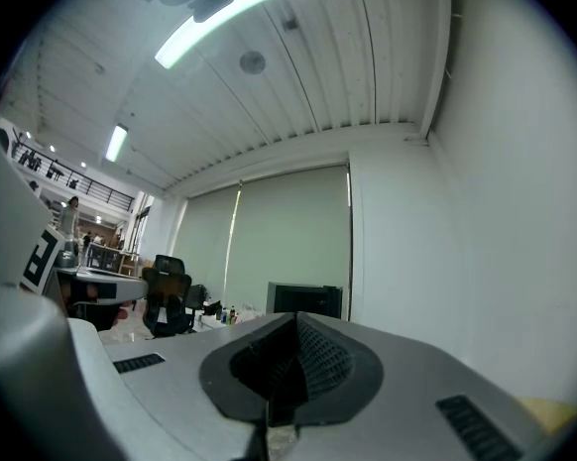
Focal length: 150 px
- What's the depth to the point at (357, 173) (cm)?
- 169.0 centimetres.
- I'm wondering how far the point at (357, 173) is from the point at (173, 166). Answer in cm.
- Straight line: 377.0 centimetres.
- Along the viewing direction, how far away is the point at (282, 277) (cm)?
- About 189.9 centimetres.
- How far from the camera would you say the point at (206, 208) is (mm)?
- Its depth is about 3109 millimetres.
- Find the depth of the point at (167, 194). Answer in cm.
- It's about 374.2 centimetres away.
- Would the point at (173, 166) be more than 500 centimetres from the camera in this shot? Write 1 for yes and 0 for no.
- 0
